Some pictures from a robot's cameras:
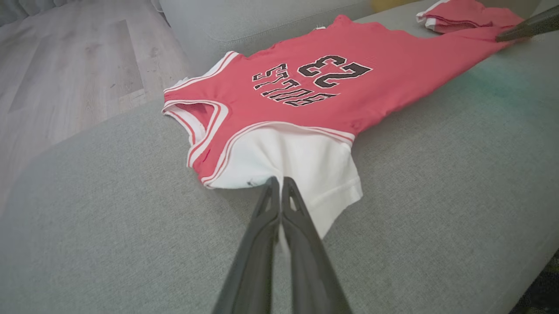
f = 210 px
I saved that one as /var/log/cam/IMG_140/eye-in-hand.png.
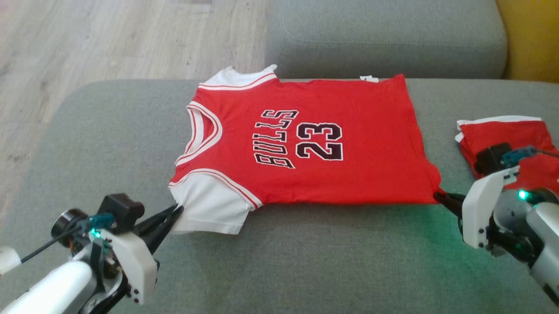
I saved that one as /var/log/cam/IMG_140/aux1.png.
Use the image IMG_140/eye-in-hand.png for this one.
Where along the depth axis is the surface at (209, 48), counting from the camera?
~58.6cm

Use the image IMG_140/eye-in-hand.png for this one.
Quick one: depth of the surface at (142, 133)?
~30.7cm

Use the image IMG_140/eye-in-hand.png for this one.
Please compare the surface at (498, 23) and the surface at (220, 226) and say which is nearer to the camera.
the surface at (220, 226)

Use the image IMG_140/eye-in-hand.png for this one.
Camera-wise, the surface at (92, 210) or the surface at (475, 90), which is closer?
the surface at (92, 210)

